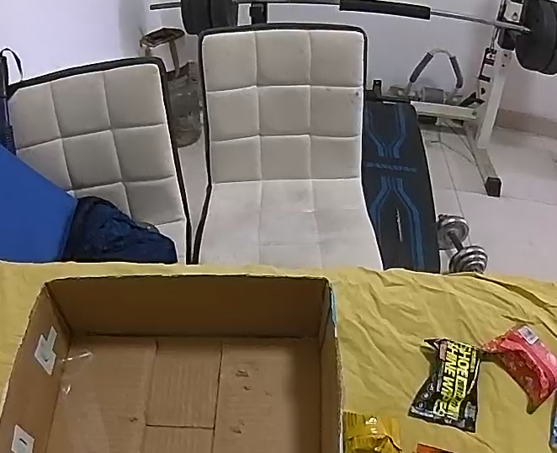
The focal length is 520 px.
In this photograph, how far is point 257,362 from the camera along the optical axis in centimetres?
60.3

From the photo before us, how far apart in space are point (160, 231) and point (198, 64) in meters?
0.422

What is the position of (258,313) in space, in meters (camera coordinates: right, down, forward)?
(-0.023, 0.102, 0.599)

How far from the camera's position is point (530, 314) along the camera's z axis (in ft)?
2.188

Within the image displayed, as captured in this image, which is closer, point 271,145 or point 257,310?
point 257,310

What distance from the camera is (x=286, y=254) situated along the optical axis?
1183 mm

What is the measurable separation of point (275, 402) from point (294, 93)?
87.8cm

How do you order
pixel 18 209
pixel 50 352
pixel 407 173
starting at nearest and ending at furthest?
pixel 50 352, pixel 18 209, pixel 407 173

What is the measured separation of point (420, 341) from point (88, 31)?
144.8 centimetres

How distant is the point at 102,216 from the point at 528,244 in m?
1.545

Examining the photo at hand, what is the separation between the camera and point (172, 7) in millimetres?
1896

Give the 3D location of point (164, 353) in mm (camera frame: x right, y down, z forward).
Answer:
(-141, 152, 612)

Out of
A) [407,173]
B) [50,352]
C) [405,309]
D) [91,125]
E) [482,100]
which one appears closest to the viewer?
[50,352]

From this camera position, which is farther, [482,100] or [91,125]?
[482,100]

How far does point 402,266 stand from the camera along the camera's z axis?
63.31 inches

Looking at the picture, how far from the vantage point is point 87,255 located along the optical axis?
1090 millimetres

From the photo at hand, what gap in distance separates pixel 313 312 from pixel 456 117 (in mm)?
2016

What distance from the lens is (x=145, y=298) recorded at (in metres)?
0.584

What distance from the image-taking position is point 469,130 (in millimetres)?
2375

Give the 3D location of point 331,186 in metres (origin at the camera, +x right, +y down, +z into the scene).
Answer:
(0.140, -0.109, 1.373)

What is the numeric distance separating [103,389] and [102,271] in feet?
0.659

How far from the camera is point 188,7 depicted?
5.842 ft

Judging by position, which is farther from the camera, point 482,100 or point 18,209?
point 482,100
